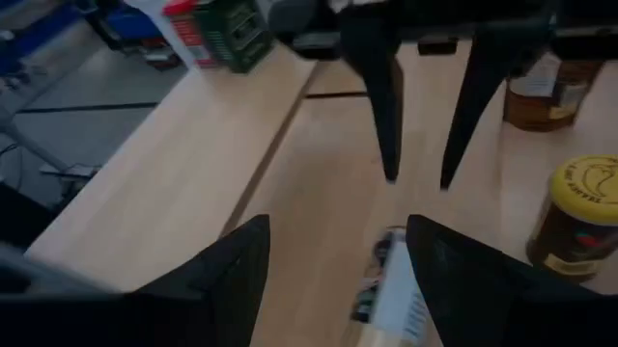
Operator: From the viewpoint of someone looking out from the camera, is the jar seen at (574, 239) on their left or right?
Robot: right
Operator: Using screen coordinates where y increases downward, is the dy needed to move a cursor from the yellow lid seen at (584, 179) to the jar seen at (574, 239) negative or positive?
Robot: positive
Operator: To separate the jar seen at (574, 239) from the gripper, is it good advice to move the jar seen at (574, 239) toward the camera image's left?
Robot: no
